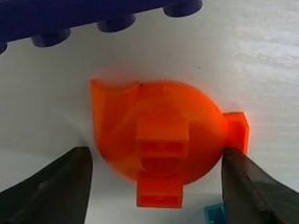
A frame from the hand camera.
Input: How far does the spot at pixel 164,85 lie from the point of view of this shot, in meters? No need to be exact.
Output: 0.13 metres
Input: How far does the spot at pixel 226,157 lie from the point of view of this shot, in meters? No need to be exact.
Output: 0.14 metres
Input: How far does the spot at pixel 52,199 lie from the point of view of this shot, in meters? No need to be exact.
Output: 0.11 metres
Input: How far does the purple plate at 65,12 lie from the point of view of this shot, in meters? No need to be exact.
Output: 0.09 metres
